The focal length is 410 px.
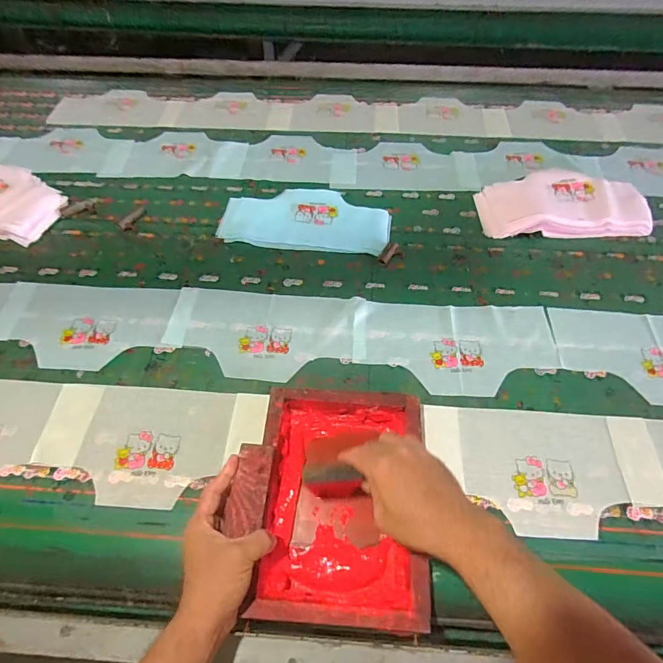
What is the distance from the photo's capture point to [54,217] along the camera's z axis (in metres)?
0.842

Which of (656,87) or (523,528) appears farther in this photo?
(656,87)

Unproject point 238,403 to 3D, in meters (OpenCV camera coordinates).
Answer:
(-0.141, 0.109, 0.612)

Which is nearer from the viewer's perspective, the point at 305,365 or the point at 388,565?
the point at 388,565

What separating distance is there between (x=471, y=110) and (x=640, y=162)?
41.2 centimetres

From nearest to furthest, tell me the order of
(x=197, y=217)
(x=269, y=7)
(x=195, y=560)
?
(x=195, y=560) < (x=197, y=217) < (x=269, y=7)

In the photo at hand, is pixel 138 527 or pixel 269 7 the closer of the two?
pixel 138 527

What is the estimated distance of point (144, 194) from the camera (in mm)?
894

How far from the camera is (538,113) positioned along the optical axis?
1.058 metres

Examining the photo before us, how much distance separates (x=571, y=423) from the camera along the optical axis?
23.28 inches

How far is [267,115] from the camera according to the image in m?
1.057

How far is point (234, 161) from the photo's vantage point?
0.956 metres

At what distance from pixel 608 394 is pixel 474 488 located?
27.0 cm

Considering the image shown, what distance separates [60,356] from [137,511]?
299 millimetres

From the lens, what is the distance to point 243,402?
2.012 feet

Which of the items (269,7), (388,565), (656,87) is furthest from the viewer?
(269,7)

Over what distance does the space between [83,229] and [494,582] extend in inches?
35.92

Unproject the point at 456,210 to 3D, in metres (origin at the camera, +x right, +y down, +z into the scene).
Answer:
(0.261, -0.253, 0.850)

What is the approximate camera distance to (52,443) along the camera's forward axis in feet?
1.920

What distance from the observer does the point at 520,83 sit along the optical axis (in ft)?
3.887

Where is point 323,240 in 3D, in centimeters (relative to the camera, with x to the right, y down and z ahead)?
(-1.6, -17.7, 79.3)

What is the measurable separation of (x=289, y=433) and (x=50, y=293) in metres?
0.519

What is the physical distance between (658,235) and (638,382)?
0.371m
